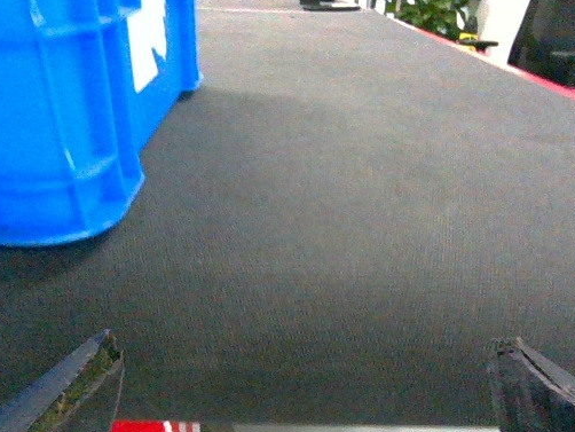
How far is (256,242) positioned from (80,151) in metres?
0.093

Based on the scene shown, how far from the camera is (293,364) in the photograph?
0.623 ft

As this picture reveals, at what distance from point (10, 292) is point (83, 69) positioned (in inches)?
4.02

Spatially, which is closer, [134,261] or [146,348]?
[146,348]

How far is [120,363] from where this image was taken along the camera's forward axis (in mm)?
97

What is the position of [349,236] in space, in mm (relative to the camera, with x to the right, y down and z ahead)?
(33, 11, 242)

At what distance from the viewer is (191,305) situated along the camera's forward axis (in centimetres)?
19.7

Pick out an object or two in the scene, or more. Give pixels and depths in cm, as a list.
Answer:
- box (20, 95): 17.9 cm

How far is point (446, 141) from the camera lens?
390 mm

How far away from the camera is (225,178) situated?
29.8 cm

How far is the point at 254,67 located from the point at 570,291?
52.4 centimetres

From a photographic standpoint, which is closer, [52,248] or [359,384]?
[359,384]

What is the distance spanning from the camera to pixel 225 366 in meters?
0.187

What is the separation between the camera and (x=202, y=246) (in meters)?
0.226

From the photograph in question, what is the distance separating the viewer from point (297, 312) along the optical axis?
19.9 cm

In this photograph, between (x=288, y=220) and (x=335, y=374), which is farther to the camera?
(x=288, y=220)

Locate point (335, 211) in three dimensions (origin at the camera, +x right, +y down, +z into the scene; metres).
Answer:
(0.027, -0.002, 0.265)

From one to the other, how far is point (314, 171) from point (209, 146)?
89 millimetres
